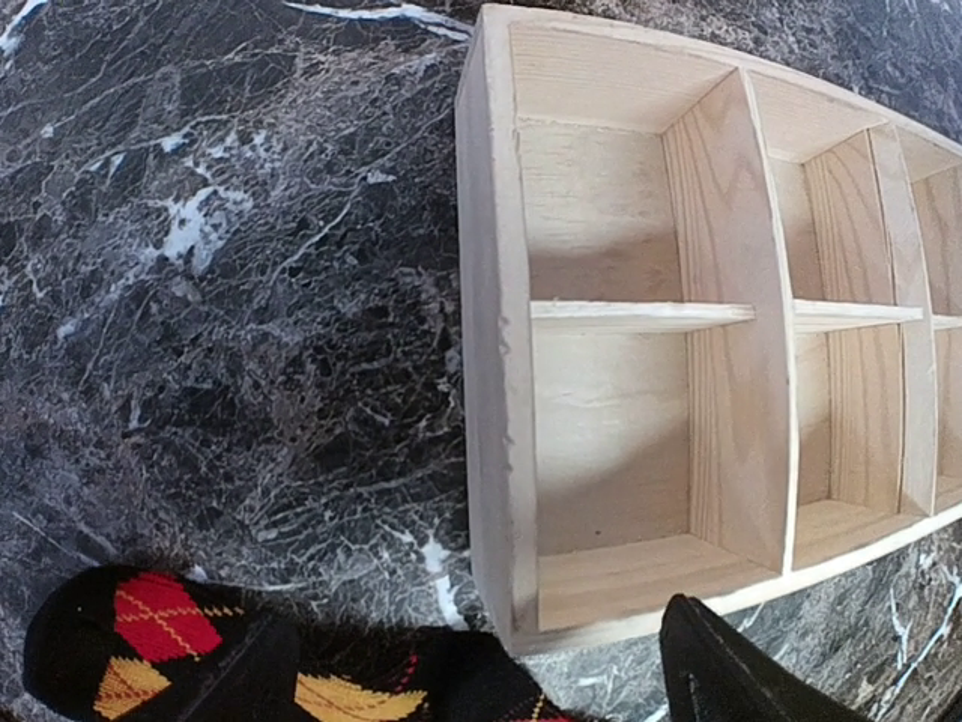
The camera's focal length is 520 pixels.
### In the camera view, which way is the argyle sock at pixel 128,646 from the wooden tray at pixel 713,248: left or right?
left

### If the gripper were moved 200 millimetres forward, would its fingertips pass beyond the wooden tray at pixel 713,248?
Yes.

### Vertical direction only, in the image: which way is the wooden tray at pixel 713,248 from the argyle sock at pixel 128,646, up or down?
up

